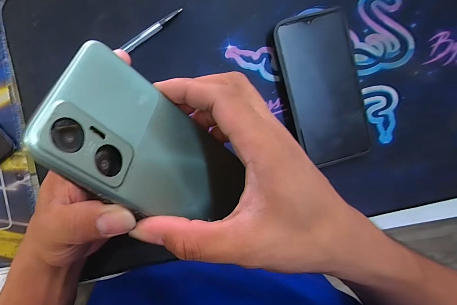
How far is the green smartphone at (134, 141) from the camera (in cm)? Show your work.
Opposite edges: (51, 89), (227, 215)
True span parallel to the image plane ≈ 13.5 cm
Apparent span = √((227 − 51)² + (215 − 89)²) = 216 px
Focal length ≈ 270 px
Depth = focal length × true span ÷ apparent span = 270 × 13.5 ÷ 216 = 16.9 cm
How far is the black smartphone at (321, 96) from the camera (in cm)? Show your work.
Opposite edges: (303, 15), (338, 162)
True span parallel to the image plane ≈ 16.0 cm
Apparent span = √((338 − 303)² + (162 − 15)²) = 151 px
Depth = focal length × true span ÷ apparent span = 270 × 16.0 ÷ 151 = 28.6 cm
